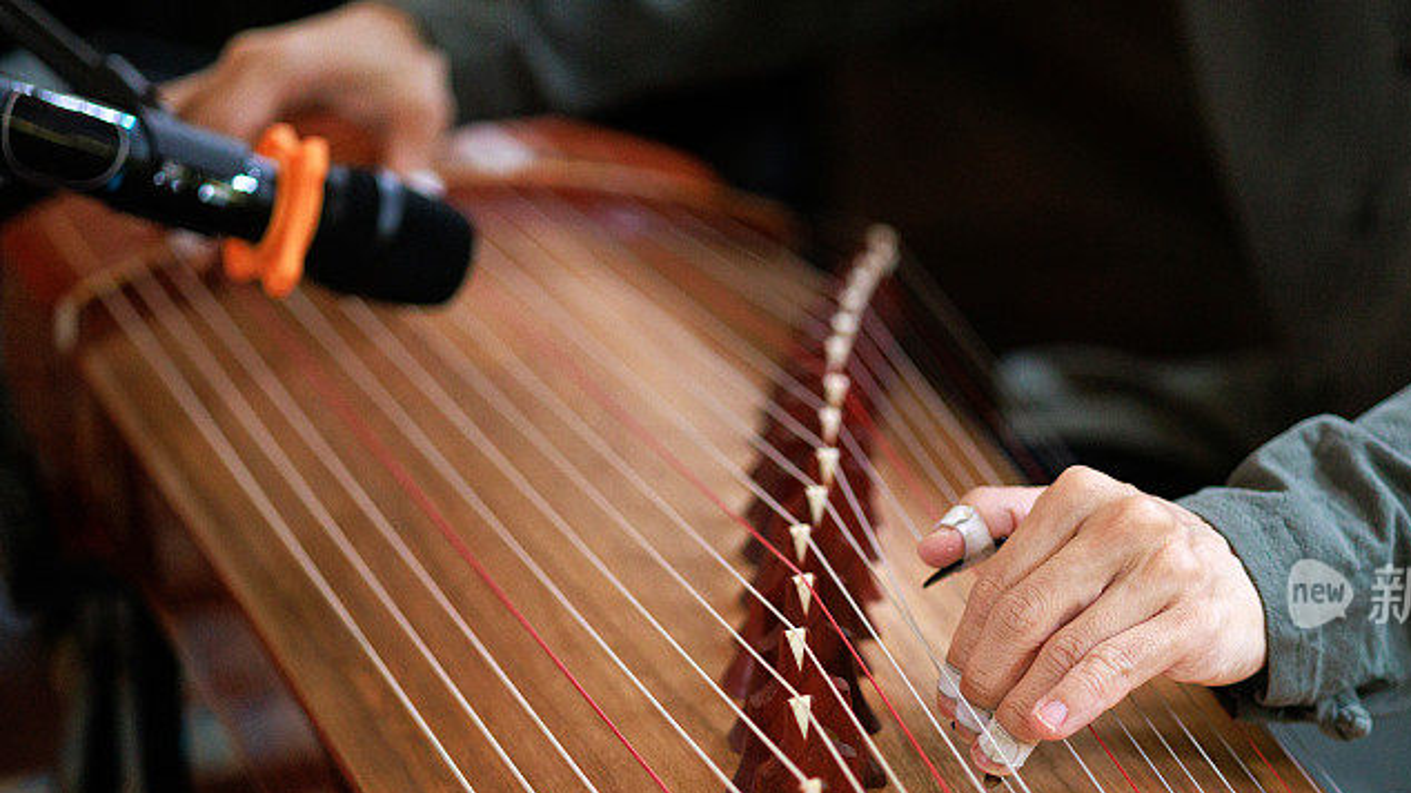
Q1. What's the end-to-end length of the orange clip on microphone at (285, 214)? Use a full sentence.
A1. From one end to the other, the orange clip on microphone at (285, 214) is roughly 6.4 cm.

